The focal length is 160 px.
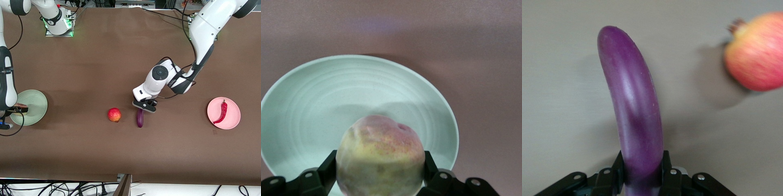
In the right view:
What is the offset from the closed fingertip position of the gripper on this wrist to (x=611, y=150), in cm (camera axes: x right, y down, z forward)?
(-3.8, -0.5, 1.5)

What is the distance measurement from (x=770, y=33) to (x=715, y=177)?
165 mm

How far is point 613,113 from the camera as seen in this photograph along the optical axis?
18.2cm

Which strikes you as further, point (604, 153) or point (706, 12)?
point (706, 12)

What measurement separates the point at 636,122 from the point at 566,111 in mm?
108

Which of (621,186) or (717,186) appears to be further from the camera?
(621,186)

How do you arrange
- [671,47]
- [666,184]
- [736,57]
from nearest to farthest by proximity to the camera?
[666,184] → [736,57] → [671,47]

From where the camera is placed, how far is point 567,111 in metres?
0.176

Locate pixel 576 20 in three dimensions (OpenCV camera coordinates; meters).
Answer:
(-0.090, -0.093, 0.182)

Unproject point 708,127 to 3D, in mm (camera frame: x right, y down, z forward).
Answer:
(67, 35, 194)

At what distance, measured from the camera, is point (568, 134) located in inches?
6.89

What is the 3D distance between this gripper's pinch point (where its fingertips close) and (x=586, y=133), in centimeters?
7.0

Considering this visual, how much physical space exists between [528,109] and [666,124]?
155 mm

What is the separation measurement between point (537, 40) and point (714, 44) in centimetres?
21.0

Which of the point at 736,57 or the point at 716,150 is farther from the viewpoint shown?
the point at 716,150

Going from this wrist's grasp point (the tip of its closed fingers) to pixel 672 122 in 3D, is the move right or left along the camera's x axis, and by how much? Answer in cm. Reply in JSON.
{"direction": "right", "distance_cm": 3.2}

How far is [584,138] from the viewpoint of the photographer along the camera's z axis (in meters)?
0.177

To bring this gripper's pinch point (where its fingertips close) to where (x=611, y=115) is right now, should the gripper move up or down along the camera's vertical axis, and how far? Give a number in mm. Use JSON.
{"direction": "up", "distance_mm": 44}

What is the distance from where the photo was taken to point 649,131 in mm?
115

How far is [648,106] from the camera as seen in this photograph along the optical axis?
0.372 feet

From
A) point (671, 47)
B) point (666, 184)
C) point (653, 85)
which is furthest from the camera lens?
point (671, 47)

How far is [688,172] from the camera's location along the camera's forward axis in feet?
0.616

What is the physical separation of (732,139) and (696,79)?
0.088 m

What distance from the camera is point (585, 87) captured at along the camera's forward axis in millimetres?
180

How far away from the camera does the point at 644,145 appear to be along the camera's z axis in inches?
4.50

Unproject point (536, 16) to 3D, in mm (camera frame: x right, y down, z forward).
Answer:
(-132, -93, 177)

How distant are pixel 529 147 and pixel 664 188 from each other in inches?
6.36
